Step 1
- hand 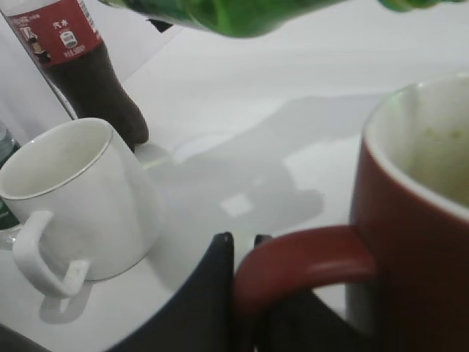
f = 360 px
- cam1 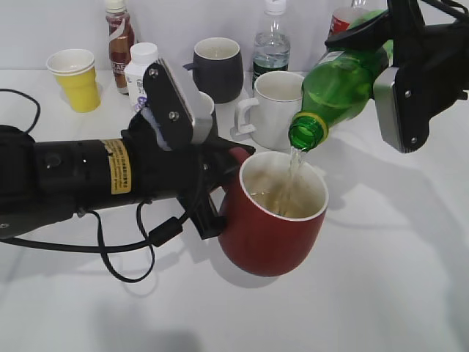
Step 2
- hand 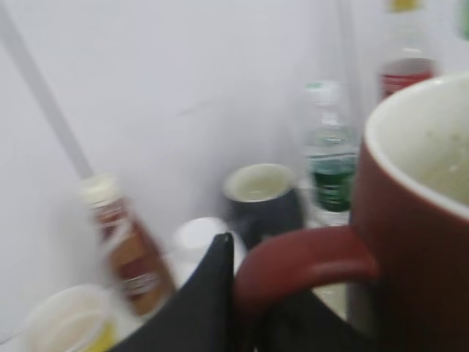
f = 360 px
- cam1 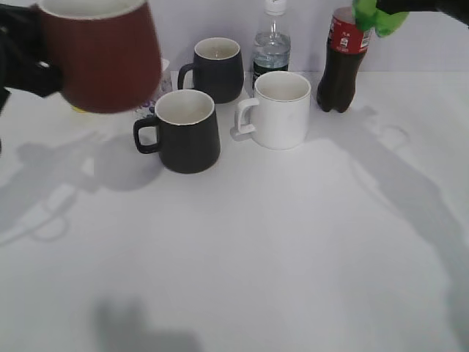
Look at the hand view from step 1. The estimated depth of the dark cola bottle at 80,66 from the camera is 0.327 meters.
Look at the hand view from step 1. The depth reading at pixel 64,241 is 0.237 meters.
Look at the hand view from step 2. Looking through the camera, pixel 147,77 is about 0.395 meters away.
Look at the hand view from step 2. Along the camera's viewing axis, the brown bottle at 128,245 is 0.346 meters out.
